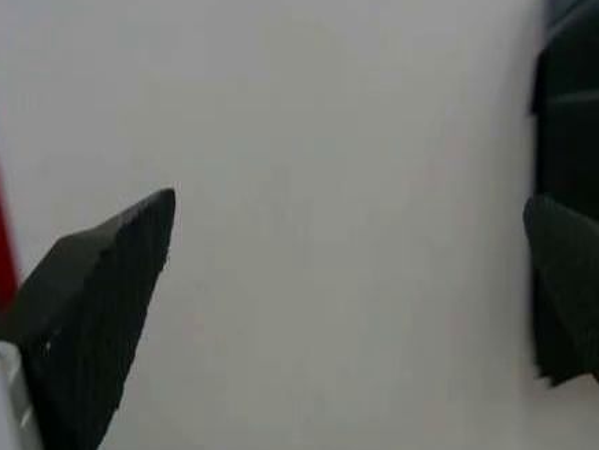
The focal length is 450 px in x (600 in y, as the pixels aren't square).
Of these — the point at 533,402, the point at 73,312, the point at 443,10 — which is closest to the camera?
the point at 73,312

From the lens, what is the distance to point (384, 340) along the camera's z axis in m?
0.544

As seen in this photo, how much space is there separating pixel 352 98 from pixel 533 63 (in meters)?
0.187

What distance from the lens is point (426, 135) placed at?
48.0 centimetres

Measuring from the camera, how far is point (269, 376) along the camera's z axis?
56.9 centimetres

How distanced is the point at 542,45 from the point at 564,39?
0.131ft

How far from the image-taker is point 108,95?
49.3 centimetres

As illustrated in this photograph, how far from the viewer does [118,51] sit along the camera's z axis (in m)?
0.480

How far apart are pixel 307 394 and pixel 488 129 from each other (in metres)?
0.324

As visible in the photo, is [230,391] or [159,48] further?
[230,391]

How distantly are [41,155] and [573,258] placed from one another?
1.820 ft

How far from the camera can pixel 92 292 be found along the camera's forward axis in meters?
0.085

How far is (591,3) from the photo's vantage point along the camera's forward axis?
405 mm

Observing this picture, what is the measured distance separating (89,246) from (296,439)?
0.541 meters

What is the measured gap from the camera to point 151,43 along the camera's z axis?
1.561ft

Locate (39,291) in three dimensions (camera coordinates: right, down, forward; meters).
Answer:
(-0.049, 0.009, 0.084)

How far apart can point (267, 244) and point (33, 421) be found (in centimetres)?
45.0

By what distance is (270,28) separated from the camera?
0.464 m

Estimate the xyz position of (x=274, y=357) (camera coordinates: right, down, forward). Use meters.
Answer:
(-0.030, 0.124, 0.561)

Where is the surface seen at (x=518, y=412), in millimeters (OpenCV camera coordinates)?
(278, 178, 556)

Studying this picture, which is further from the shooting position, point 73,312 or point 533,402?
point 533,402

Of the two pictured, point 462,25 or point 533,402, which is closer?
point 462,25

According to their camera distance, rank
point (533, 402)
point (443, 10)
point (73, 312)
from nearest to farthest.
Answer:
point (73, 312), point (443, 10), point (533, 402)
